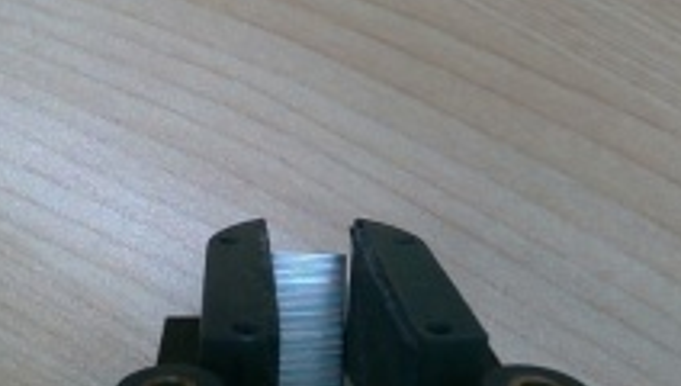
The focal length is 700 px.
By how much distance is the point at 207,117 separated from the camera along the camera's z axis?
0.427ft

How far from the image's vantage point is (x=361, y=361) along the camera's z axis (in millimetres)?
90

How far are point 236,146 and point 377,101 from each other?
0.03 m

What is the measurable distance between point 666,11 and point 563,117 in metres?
0.03

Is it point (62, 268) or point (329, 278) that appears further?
point (62, 268)

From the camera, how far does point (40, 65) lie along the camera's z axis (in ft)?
0.43

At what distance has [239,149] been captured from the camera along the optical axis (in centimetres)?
12.8

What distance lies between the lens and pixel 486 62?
5.50 inches

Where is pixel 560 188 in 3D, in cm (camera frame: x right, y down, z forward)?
(3.9, -0.1, 13.2)

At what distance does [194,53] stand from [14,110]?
0.118 feet

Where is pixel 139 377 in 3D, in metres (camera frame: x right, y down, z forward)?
(-0.020, 0.019, 0.068)

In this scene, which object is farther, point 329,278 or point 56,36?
point 56,36

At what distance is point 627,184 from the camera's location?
133mm

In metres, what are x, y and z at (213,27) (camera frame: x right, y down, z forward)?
(-0.025, -0.032, 0.137)

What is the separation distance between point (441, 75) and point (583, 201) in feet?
0.11

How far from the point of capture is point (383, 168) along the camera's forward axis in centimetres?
13.0

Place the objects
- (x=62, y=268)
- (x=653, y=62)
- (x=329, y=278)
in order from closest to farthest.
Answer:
(x=329, y=278)
(x=62, y=268)
(x=653, y=62)

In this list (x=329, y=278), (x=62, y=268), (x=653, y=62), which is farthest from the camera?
(x=653, y=62)

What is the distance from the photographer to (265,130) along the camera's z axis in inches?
5.13

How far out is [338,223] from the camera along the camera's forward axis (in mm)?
125

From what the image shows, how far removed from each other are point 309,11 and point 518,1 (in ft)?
0.14

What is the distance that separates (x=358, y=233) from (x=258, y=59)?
0.176 ft
